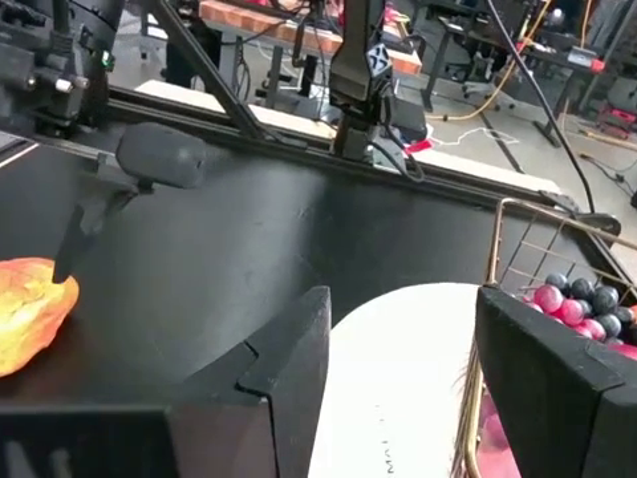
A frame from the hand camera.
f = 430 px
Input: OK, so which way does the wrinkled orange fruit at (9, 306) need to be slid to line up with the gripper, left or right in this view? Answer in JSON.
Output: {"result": "right"}
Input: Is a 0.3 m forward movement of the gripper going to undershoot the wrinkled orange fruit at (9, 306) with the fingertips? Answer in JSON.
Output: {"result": false}
